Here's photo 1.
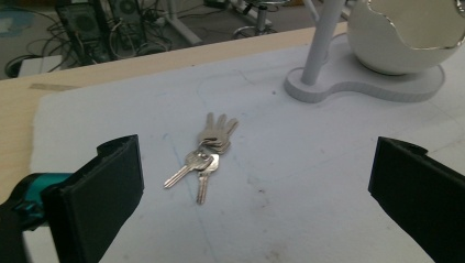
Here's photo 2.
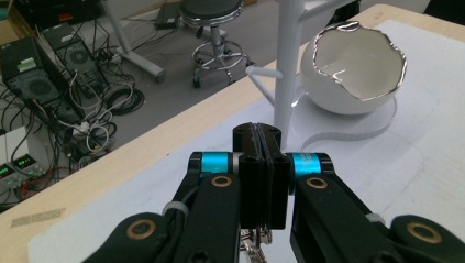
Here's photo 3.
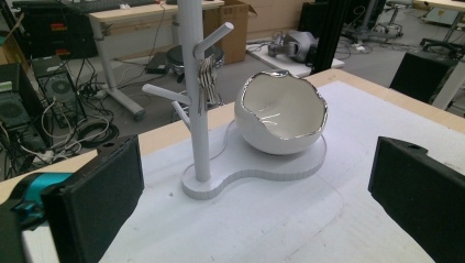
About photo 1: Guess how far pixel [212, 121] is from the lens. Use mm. 271
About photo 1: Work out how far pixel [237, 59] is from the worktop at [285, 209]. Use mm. 237
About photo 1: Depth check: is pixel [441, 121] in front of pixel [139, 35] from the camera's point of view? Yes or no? Yes
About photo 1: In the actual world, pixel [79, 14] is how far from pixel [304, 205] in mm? 1399
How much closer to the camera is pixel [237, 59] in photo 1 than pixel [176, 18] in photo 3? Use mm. 1403
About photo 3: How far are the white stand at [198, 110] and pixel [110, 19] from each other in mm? 1123
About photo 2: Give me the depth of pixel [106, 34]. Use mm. 1965
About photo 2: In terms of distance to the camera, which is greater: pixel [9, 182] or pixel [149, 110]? pixel [149, 110]
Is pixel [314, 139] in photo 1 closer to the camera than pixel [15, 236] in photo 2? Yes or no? Yes
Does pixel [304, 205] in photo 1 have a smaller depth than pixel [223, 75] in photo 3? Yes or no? Yes
